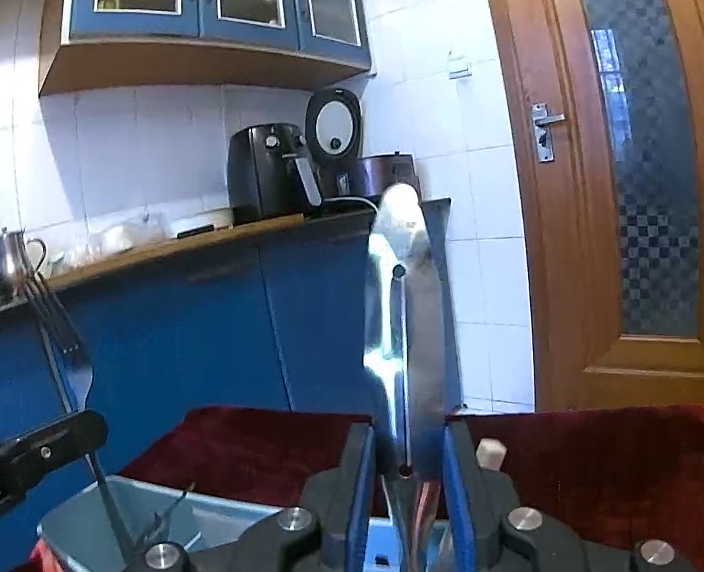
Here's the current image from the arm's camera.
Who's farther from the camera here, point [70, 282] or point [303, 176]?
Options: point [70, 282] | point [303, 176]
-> point [303, 176]
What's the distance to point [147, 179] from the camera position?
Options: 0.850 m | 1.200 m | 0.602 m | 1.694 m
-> 1.200 m
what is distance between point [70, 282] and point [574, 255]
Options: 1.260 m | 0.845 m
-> 1.260 m
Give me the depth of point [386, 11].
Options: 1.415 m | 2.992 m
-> 1.415 m
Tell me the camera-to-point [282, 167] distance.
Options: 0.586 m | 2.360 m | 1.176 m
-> 1.176 m
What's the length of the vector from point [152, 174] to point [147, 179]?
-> 0.024 m
